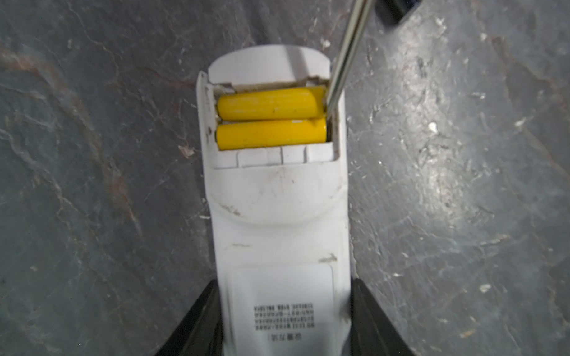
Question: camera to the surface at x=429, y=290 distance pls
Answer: 96 millimeters

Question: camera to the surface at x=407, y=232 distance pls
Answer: 95 millimeters

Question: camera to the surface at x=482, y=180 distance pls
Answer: 90 millimeters

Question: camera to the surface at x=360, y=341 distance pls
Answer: 78 millimeters

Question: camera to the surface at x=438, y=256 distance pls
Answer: 94 millimeters

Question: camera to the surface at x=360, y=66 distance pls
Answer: 90 millimeters

